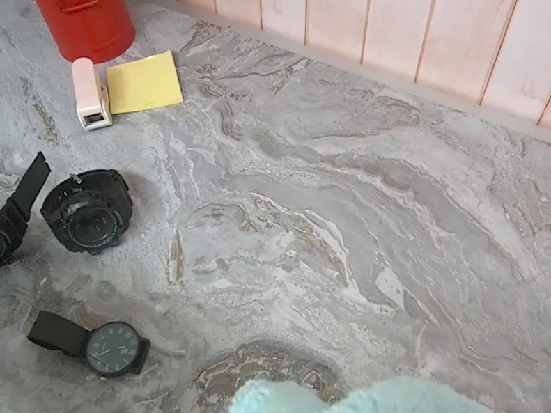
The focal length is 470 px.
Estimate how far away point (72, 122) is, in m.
0.504
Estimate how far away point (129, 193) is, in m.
0.451
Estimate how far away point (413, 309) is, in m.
0.380
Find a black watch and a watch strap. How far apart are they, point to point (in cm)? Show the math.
Black watch: at (114, 347), depth ≈ 36.2 cm
Watch strap: at (53, 333), depth ≈ 35.2 cm
Gap across the image ≈ 4.3 cm
Depth gap = 36.2 - 35.2 = 1.0 cm
Distance = sqrt(gap across the image^2 + depth gap^2) = sqrt(4.3^2 + 1.0^2) = 4.4 cm
